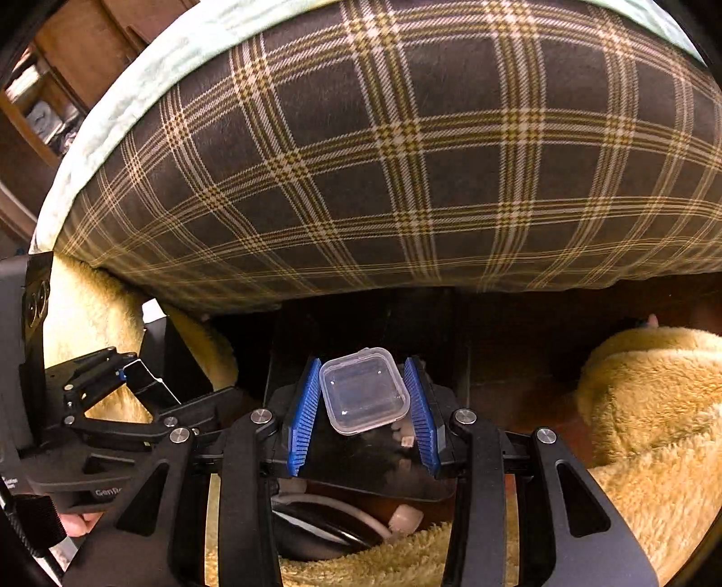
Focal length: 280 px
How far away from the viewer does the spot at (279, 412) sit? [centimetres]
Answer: About 8.3 cm from the camera.
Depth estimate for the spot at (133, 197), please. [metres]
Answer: 0.131 m.
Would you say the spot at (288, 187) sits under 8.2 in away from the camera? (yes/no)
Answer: Yes
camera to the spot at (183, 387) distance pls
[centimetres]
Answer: Somewhere near 12.5 cm.
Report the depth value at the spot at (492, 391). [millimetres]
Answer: Close to 335 mm.
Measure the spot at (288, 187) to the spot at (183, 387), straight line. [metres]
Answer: 0.121 m
